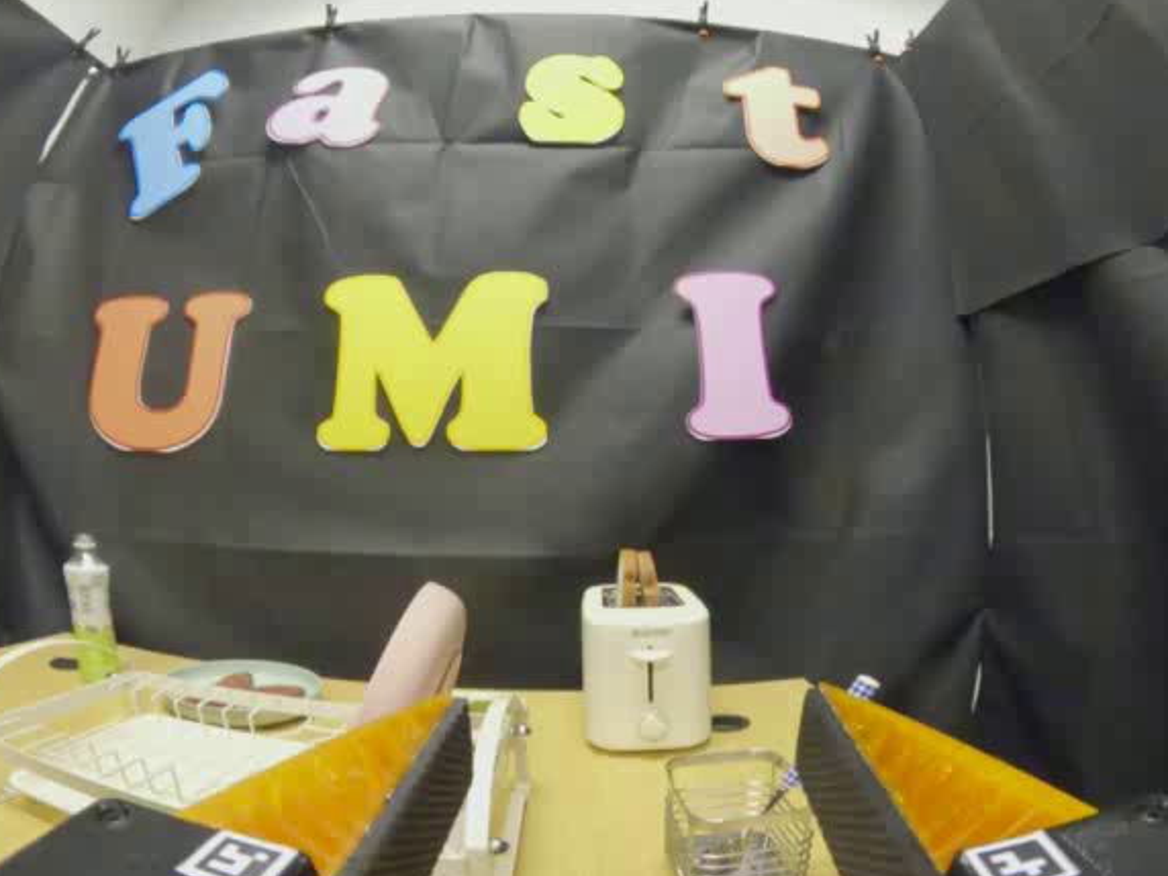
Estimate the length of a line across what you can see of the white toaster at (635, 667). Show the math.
Actual size ≈ 12.1 cm
Opposite edges: (582, 667), (709, 667)
Size in pixels = 709 - 582 = 127 px
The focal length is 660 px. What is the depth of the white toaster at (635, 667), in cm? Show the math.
Distance from the camera = focal length × actual size / size in pixels = 660 × 12.1 / 127 = 62.9 cm
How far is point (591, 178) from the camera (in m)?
1.05
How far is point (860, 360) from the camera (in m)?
1.05
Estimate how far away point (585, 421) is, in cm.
98.5
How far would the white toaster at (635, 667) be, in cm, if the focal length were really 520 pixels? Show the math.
Distance from the camera = focal length × actual size / size in pixels = 520 × 12.1 / 127 = 49.5 cm
